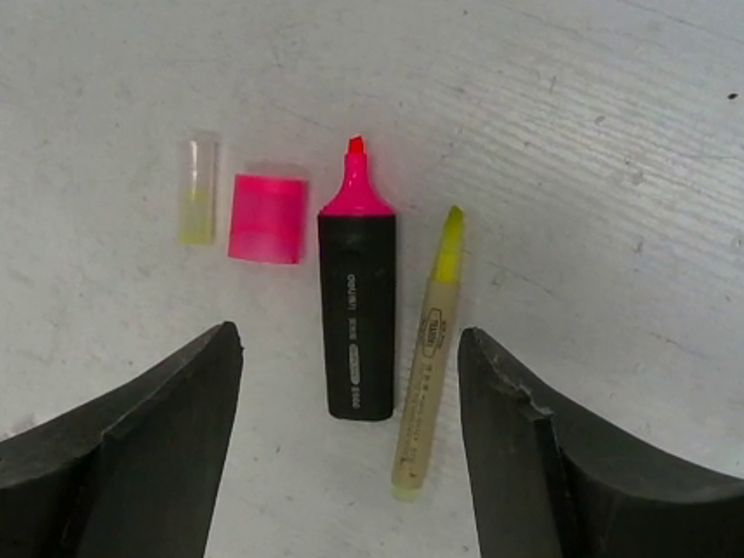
1. how far is the pink cap located at column 268, row 205 off the gripper centerline, left or right?
left 3.2 centimeters
2. How far is the yellow highlighter located at column 438, row 306 displaced sideways from the gripper fingers?
right 2.7 centimeters
3. In gripper-forward terms, how far away is the pink cap located at column 268, row 205 from the tips?
8.8 centimeters
4. What's the distance from my viewpoint to the yellow highlighter located at column 438, row 306?
23.3 centimeters
